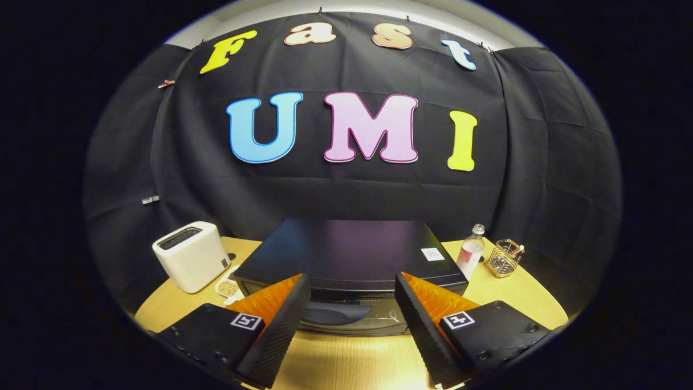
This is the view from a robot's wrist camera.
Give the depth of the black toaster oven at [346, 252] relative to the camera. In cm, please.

approx. 27 cm

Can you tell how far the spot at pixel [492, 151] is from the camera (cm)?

approx. 69 cm

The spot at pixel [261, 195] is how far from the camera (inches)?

approx. 26 in

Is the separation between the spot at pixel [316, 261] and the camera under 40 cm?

yes

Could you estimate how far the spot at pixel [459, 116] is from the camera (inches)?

approx. 25 in

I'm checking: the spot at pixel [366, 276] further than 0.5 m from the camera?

no

